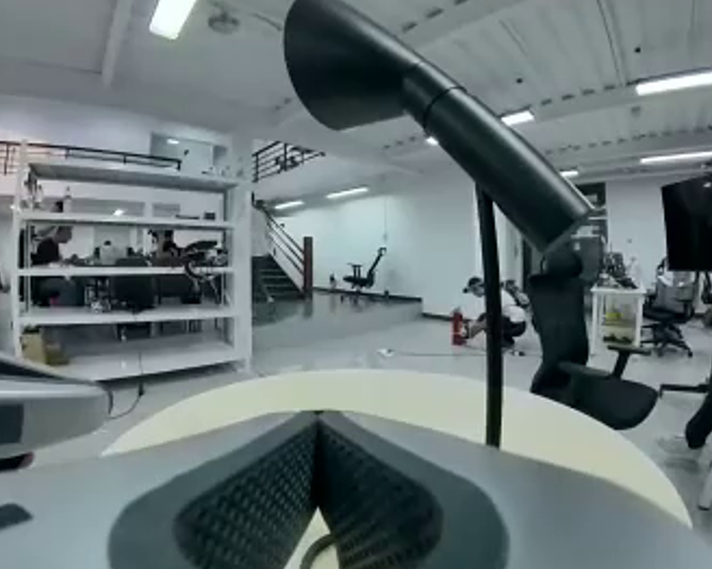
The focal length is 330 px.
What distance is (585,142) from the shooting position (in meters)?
4.490

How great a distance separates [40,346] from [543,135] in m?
6.521

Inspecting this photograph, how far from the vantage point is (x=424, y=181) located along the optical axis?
18.660ft

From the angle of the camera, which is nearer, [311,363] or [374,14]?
[374,14]

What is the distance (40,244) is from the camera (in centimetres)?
313.0

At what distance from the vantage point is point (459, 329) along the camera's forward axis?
14.469 ft

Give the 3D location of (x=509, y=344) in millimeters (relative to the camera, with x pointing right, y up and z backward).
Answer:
(1882, -752, -3924)

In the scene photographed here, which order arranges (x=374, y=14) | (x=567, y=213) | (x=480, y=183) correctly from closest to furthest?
(x=567, y=213)
(x=480, y=183)
(x=374, y=14)

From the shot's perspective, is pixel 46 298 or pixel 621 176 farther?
pixel 621 176

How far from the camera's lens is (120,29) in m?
1.604

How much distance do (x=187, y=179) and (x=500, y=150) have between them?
323.3 cm

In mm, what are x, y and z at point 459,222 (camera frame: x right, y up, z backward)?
(1774, 1030, -5479)

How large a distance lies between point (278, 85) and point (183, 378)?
322.9 centimetres

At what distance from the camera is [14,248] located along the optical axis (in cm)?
172.8

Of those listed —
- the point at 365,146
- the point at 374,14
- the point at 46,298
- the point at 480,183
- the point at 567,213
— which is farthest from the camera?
the point at 365,146

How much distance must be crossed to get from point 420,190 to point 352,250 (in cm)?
188.6

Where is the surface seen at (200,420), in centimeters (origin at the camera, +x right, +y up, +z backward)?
(-37.3, -34.2, -73.7)

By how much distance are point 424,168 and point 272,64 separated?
140.67 inches

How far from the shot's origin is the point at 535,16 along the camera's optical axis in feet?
6.400

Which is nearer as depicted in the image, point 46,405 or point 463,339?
point 46,405

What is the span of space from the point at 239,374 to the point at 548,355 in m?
2.772

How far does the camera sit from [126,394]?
2.421 m

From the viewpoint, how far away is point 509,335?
3840 millimetres
